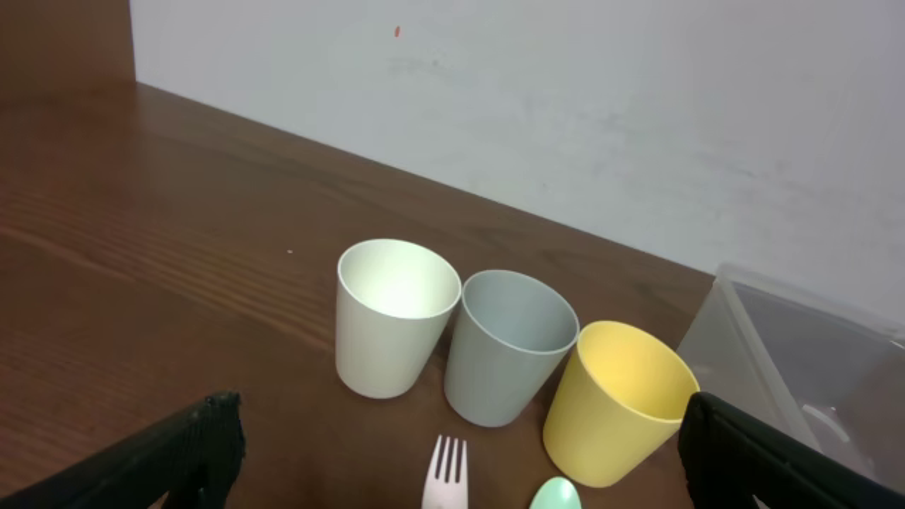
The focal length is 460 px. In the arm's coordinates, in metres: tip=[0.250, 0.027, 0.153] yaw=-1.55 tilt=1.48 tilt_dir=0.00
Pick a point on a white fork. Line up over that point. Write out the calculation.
White fork: pixel (444, 485)
Where the gripper would land: below the image
Offset right in the image ≈ 0.042 m
Offset up in the image ≈ 0.091 m
Image right, in the arm's axes = (cos(yaw), sin(yaw)) = (cos(-1.55), sin(-1.55)) = (0.021, -1.000)
Image up, in the arm's axes = (-sin(yaw), cos(yaw)) = (1.000, 0.021)
Move = offset right · image right + offset up · image up = 0.042 · (0.021, -1.000) + 0.091 · (1.000, 0.021) = (0.092, -0.040) m
New position = tip + move = (0.250, 0.027) + (0.092, -0.040) = (0.342, -0.013) m
Distance to move = √(0.092² + (-0.040)²) = 0.100 m
Lined up before the move (within 0.02 m)? 0.100 ≥ 0.02, so no
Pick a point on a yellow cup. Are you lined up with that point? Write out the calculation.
Yellow cup: pixel (591, 433)
Where the gripper would land: below the image
Offset right in the image ≈ 0.114 m
Offset up in the image ≈ 0.107 m
Image right, in the arm's axes = (cos(yaw), sin(yaw)) = (cos(-1.55), sin(-1.55)) = (0.021, -1.000)
Image up, in the arm's axes = (-sin(yaw), cos(yaw)) = (1.000, 0.021)
Move = offset right · image right + offset up · image up = 0.114 · (0.021, -1.000) + 0.107 · (1.000, 0.021) = (0.109, -0.112) m
New position = tip + move = (0.250, 0.027) + (0.109, -0.112) = (0.359, -0.085) m
Distance to move = √(0.109² + (-0.112)²) = 0.156 m
Lined up (within 0.02 m)? 0.156 ≥ 0.02, so no
